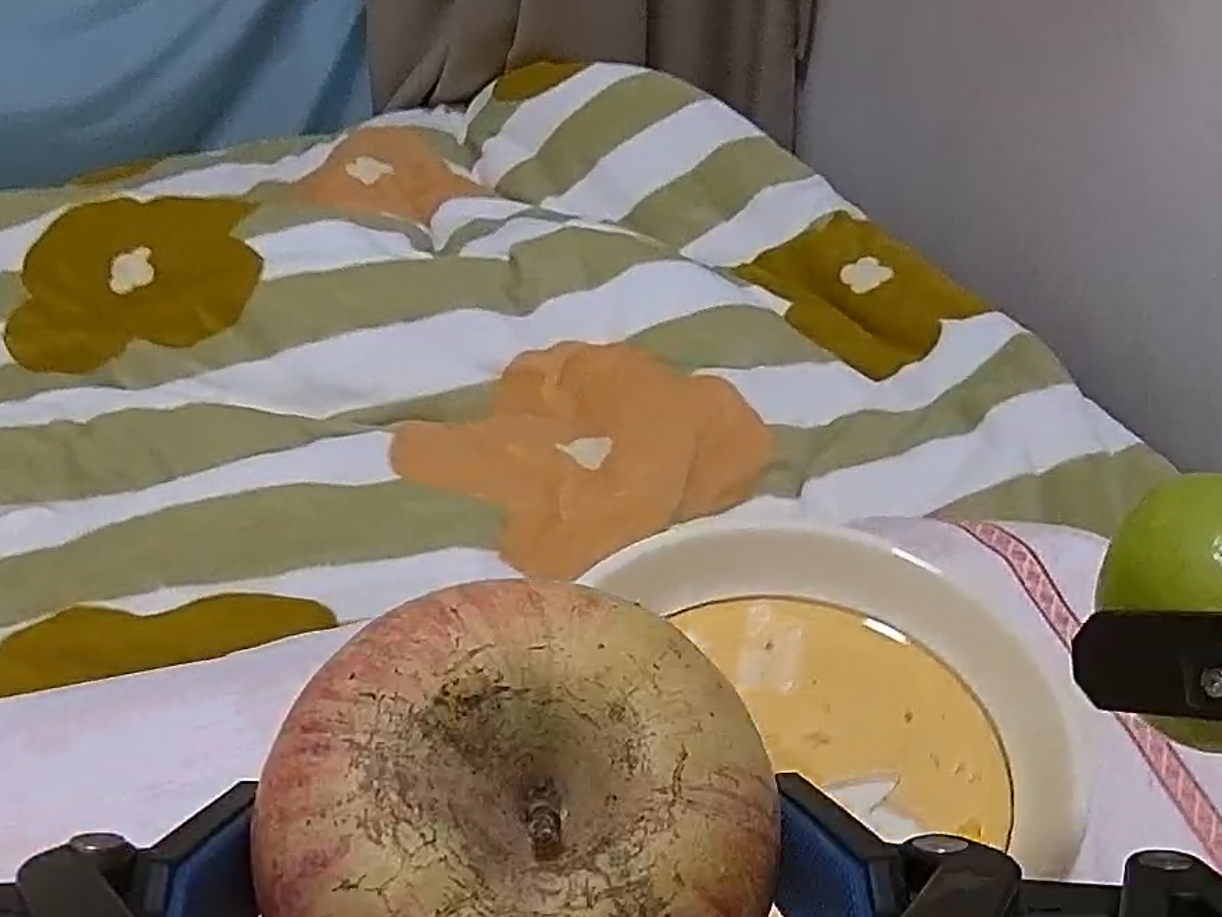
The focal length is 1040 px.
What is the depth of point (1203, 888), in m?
0.081
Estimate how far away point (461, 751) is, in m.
0.120
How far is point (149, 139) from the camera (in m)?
1.334
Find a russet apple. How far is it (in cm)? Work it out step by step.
Position in the image: (518, 823)
Endpoints: (251, 831), (778, 831)
Apparent size = 778 - 251 = 527 px
True size: about 6.4 cm
Distance from the camera = focal length * true size / apparent size = 1040 * 6.4 / 527 = 12.6 cm
